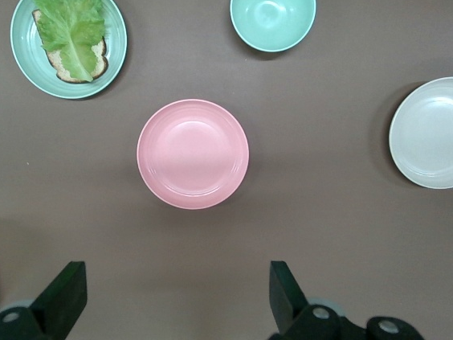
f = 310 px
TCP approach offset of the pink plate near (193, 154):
41.4 cm
